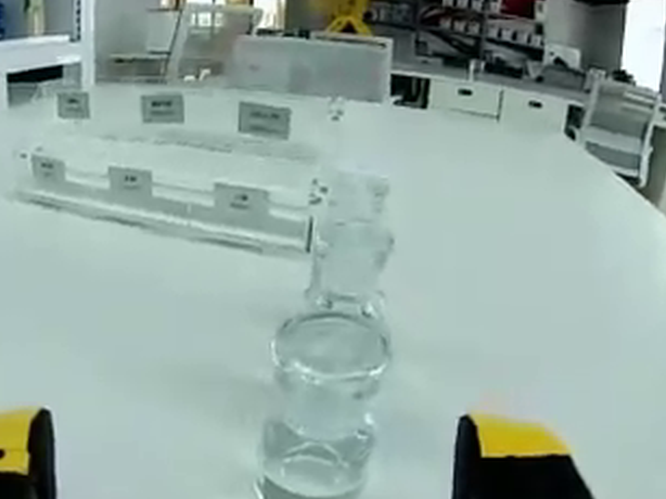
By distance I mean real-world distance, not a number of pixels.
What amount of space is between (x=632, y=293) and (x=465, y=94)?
2.17 meters

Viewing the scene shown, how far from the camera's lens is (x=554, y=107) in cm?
223.8

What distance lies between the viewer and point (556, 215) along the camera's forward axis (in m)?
0.54

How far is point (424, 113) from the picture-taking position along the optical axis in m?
1.10

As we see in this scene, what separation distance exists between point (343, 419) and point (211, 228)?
0.950ft

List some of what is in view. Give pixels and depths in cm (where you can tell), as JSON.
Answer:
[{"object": "clear reagent rack", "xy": [155, 196]}, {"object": "white table", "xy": [584, 328], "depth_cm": 32.3}]

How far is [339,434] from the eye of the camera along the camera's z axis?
14.7 centimetres

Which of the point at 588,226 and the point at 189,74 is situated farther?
the point at 189,74

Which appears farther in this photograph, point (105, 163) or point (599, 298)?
point (105, 163)

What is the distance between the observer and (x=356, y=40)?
2164 millimetres

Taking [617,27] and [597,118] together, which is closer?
[597,118]

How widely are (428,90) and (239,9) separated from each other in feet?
3.92

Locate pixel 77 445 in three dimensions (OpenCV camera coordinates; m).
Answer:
(-0.118, 0.100, 0.183)

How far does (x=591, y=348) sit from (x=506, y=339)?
2.85 inches

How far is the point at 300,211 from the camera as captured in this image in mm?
383

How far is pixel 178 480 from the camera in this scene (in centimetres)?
18.1

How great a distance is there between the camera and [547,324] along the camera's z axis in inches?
12.83

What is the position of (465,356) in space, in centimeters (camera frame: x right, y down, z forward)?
(8.8, 7.1, 28.7)
